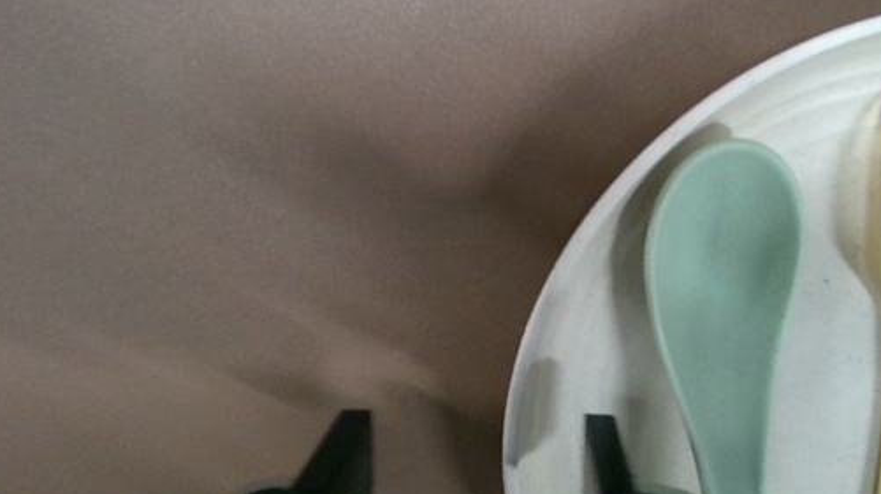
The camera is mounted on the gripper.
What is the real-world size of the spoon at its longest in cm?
7.6 centimeters
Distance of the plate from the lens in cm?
16.2 centimeters
